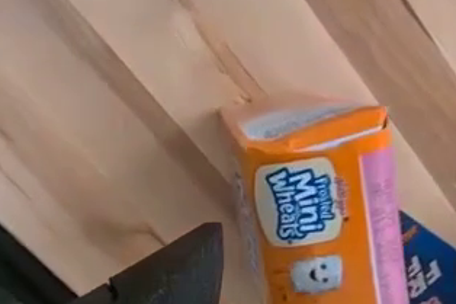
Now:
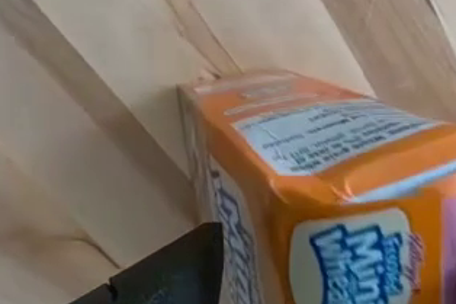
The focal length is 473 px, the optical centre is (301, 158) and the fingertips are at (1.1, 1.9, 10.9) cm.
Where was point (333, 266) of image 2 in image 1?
[282, 196]
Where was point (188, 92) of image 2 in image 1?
[222, 111]
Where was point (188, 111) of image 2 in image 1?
[223, 127]
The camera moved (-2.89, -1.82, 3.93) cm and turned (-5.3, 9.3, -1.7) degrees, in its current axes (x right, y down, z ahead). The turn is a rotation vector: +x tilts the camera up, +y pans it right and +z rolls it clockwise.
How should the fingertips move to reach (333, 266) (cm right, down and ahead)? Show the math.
In image 1: (282, 196)
Lens distortion: small
With the camera's turn undone = (282, 196) rotated by (5.3, -9.3, 1.7) degrees = (204, 151)
Parallax in x = 204 - 333 = -129 px
Pixels from centre = 204 - 301 = -97 px
Depth = (focal length · move right - pixels from centre · move ahead) / parallax = (473 · (-2.89) - (-97) · 3.93) / (-129) = (-1366.97 - (-381.21)) / (-129) = -985.76 / (-129) = 7.6 cm
Right of the camera = (x - centre x) · depth / focal length = (333 - 301) · 7.6 / 473 = 0.5 cm
Down from the camera = (y - centre y) · depth / focal length = (266 - 158) · 7.6 / 473 = 1.7 cm
From the fingertips = (right, down, depth) - fingertips = (0.5, 1.7, 7.6) - (1.1, 1.9, 10.9) = (-0.6, -0.2, -3.3) cm
Is that point where the fingertips would close? maybe
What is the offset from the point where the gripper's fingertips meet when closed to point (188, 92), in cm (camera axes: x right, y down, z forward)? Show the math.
In image 1: (222, 111)
Lens distortion: small
With the camera's turn undone = (222, 111) rotated by (5.3, -9.3, 1.7) degrees = (141, 60)
Parallax in x = 141 - 188 = -47 px
Pixels from centre = 141 - 301 = -160 px
Depth = (focal length · move right - pixels from centre · move ahead) / parallax = (473 · (-2.89) - (-160) · 3.93) / (-47) = (-1366.97 - (-628.8)) / (-47) = -738.17 / (-47) = 15.7 cm
Right of the camera = (x - centre x) · depth / focal length = (188 - 301) · 15.7 / 473 = -3.8 cm
Down from the camera = (y - centre y) · depth / focal length = (92 - 158) · 15.7 / 473 = -2.2 cm
From the fingertips = (right, down, depth) - fingertips = (-3.8, -2.2, 15.7) - (1.1, 1.9, 10.9) = (-4.9, -4.1, 4.8) cm
Is that point where the fingertips would close? no
